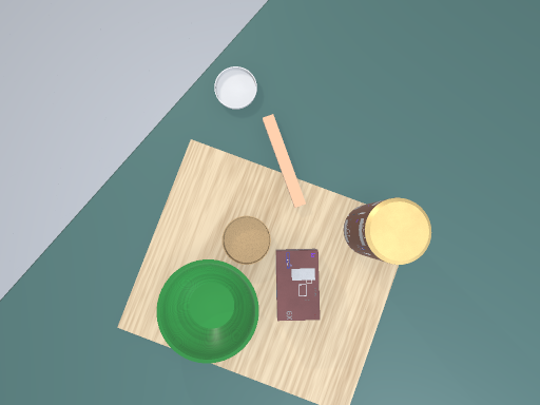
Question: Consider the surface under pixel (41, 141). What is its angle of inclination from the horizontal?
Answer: about 0 degrees

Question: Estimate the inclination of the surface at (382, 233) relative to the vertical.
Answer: about 90 degrees

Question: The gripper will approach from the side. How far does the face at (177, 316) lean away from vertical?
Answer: about 46 degrees

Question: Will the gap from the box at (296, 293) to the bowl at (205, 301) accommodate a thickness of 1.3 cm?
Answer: yes

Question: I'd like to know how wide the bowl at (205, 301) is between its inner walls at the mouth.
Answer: about 11.3 cm

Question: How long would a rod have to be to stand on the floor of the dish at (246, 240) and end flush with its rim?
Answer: about 1.0 cm

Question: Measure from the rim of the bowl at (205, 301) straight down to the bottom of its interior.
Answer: about 3.2 cm

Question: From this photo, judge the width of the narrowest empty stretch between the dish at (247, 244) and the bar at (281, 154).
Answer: about 4.3 cm

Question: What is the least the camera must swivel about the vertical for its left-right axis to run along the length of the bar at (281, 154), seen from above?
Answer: about 70 degrees

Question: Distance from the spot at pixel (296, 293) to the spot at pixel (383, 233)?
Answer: about 14.1 cm

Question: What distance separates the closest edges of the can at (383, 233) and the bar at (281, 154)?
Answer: about 5.4 cm

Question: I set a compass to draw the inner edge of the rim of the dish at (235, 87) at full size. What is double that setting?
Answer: about 5.3 cm

